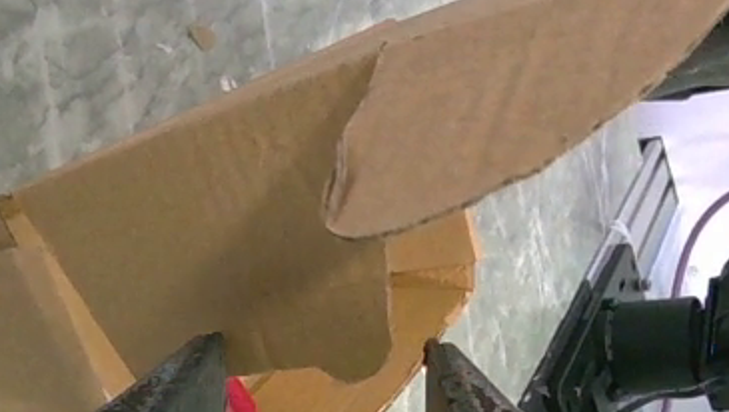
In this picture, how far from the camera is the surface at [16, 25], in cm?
The camera is 23.4cm from the surface at [16, 25].
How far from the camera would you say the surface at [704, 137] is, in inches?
30.9in or so.
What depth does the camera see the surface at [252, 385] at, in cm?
Approximately 28.3cm.
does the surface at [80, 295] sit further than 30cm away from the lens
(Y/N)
N
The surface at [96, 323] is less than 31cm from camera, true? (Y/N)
Y
